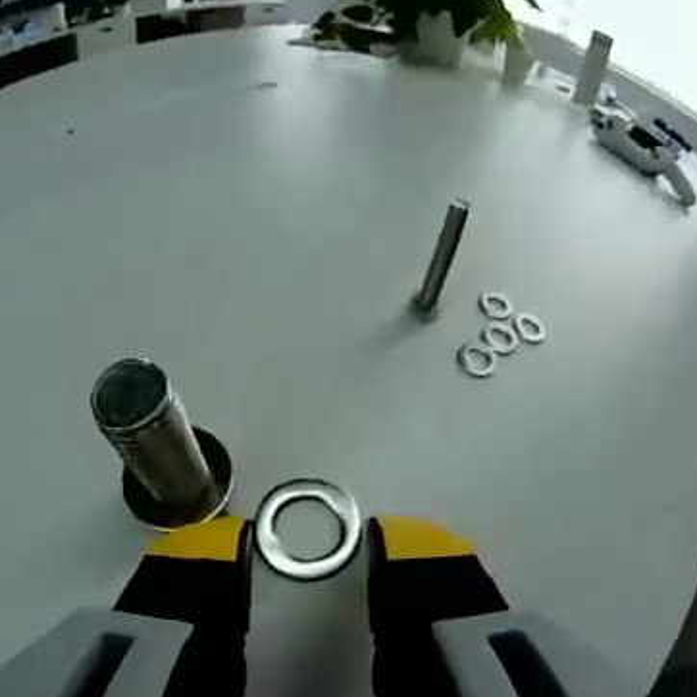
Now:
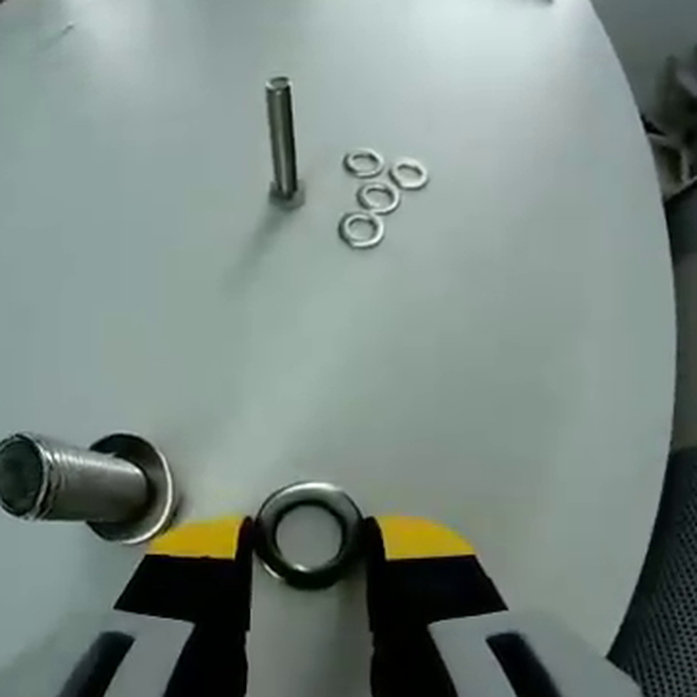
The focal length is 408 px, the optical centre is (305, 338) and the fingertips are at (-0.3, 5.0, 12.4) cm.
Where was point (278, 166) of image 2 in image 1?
[429, 278]
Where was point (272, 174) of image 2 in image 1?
[420, 283]
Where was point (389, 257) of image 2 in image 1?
[492, 391]
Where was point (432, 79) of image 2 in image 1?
[570, 255]
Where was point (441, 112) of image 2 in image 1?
[570, 286]
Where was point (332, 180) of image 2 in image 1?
[464, 310]
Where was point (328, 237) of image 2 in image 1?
[446, 356]
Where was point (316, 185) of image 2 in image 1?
[450, 310]
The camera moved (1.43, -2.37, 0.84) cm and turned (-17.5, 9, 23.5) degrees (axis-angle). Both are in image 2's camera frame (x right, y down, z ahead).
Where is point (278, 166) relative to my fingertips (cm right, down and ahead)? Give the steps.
Match in image 1: (429, 278)
Lens distortion: too large to triangulate
Depth ≈ 15.4 cm
Right of the camera ≈ -1.1 cm
Down from the camera ≈ -6.9 cm
From the fingertips = (right, down, depth) - fingertips = (-1.1, -6.9, 15.4) - (-0.3, 5.0, 12.4) = (-0.8, -11.9, 3.0) cm
Between the fingers? no
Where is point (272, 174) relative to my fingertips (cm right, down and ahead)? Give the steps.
Match in image 1: (420, 283)
Lens distortion: too large to triangulate
Depth ≈ 18.1 cm
Right of the camera ≈ -1.5 cm
Down from the camera ≈ -7.7 cm
From the fingertips = (right, down, depth) - fingertips = (-1.5, -7.7, 18.1) - (-0.3, 5.0, 12.4) = (-1.2, -12.7, 5.7) cm
Between the fingers? no
